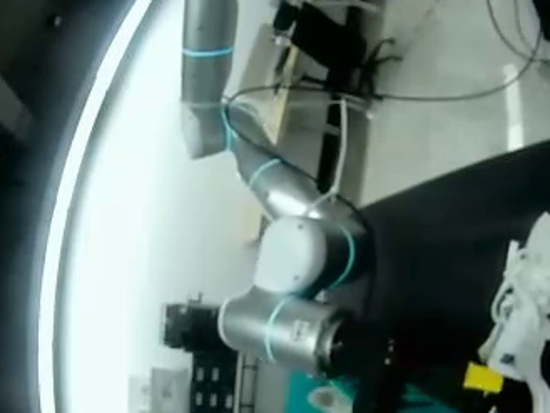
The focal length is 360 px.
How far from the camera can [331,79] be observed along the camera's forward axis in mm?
2996

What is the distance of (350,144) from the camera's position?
10.781 feet

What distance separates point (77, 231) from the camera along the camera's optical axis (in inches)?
116.46

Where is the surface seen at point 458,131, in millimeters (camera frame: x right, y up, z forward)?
(973, 462, 1737)

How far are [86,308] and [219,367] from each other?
1.388 metres

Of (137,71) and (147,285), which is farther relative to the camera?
(137,71)

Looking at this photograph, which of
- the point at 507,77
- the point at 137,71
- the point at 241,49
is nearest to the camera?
the point at 507,77

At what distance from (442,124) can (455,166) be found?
1.110 feet

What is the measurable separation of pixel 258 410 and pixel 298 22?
3.429 meters

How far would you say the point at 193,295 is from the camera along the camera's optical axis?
3.078 meters

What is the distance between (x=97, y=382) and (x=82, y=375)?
6.64 inches

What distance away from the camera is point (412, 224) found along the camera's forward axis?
26.43 inches

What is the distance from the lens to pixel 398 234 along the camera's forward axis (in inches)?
28.18

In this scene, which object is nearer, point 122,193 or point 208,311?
point 208,311

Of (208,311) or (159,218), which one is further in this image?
(159,218)

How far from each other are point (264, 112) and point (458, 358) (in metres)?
3.348

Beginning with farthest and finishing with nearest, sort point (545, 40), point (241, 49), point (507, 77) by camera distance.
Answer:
point (241, 49)
point (507, 77)
point (545, 40)

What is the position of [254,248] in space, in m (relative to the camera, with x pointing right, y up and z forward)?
(-0.188, -0.386, 3.300)

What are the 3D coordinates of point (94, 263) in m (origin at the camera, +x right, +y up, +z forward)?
(-1.679, -0.417, 2.938)

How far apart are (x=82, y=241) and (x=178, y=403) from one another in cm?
169.5

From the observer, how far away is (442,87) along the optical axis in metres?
1.970

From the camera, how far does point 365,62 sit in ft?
9.587

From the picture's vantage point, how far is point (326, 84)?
9.860 ft
